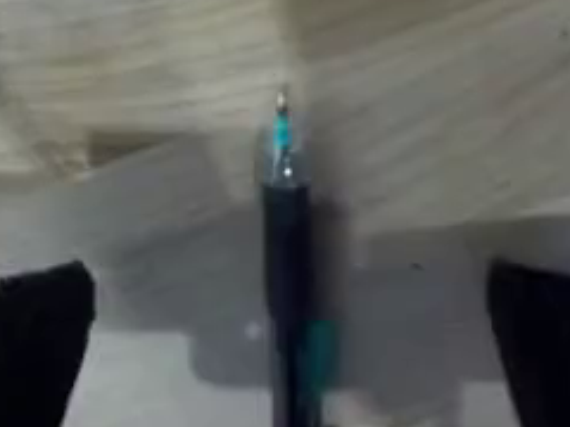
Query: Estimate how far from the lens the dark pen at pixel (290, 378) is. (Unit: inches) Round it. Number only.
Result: 9
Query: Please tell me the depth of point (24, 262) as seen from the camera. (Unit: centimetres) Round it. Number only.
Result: 22
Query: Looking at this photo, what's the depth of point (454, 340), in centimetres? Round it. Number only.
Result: 22
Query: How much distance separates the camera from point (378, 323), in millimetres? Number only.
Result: 215
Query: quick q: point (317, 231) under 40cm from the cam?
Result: Yes.
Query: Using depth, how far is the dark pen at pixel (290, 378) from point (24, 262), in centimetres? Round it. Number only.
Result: 7
